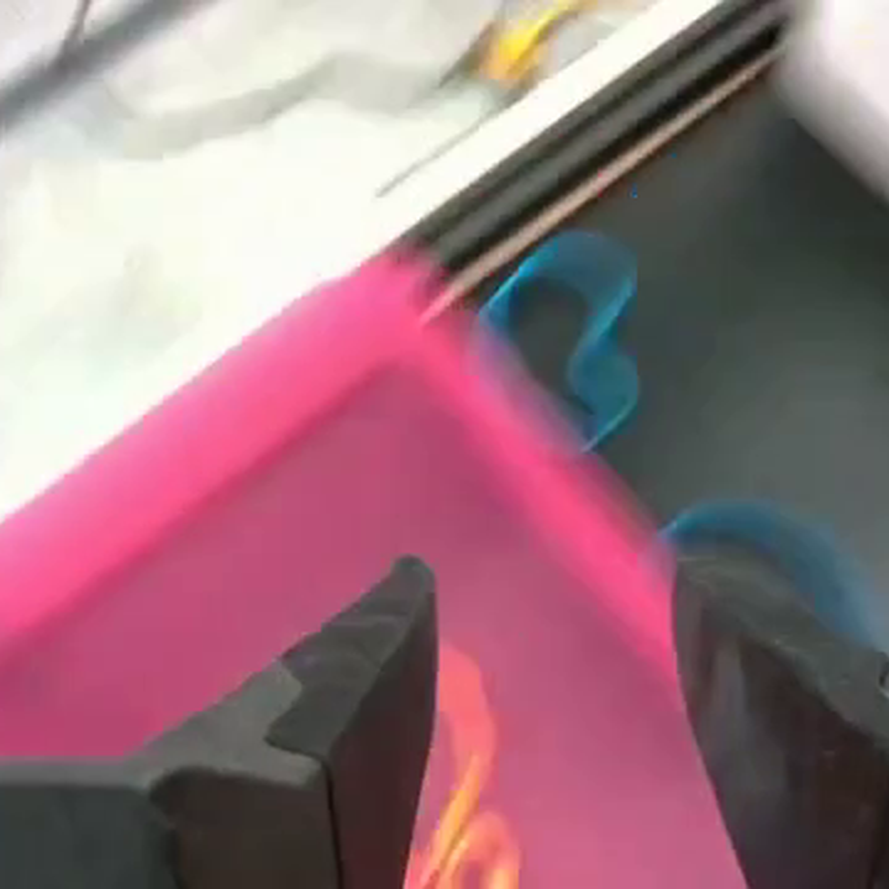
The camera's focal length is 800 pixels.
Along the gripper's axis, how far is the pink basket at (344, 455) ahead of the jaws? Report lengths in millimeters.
157 mm
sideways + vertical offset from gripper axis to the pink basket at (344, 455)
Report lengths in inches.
left by 2.3 in, down by 1.5 in
